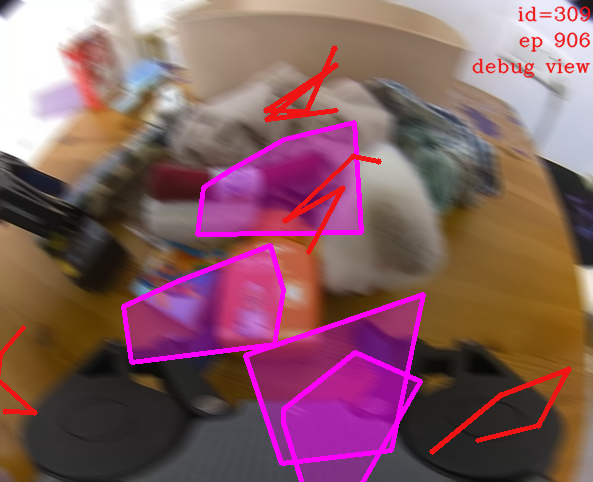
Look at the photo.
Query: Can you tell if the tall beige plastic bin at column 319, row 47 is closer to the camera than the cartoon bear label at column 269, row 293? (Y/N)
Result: N
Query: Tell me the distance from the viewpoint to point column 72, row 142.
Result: roughly 26.4 cm
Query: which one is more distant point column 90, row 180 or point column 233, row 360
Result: point column 90, row 180
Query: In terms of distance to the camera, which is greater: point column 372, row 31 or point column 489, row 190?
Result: point column 489, row 190
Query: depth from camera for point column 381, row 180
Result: roughly 11.0 cm
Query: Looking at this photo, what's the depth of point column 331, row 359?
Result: roughly 15.5 cm
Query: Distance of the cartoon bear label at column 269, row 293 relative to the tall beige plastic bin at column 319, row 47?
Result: roughly 19.2 cm
